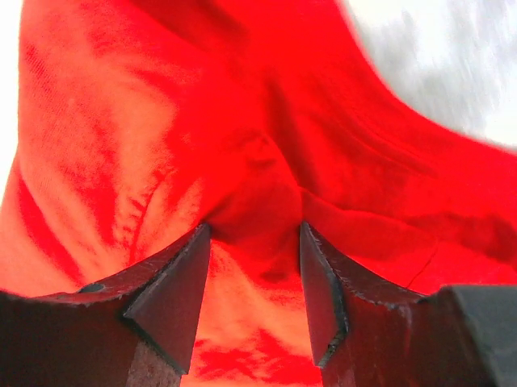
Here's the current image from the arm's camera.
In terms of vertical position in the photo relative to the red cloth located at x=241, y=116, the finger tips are further down.
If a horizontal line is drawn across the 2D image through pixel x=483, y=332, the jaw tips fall above it.
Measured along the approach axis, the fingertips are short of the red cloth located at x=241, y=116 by 22 mm.
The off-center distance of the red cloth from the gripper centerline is 4 mm to the left.
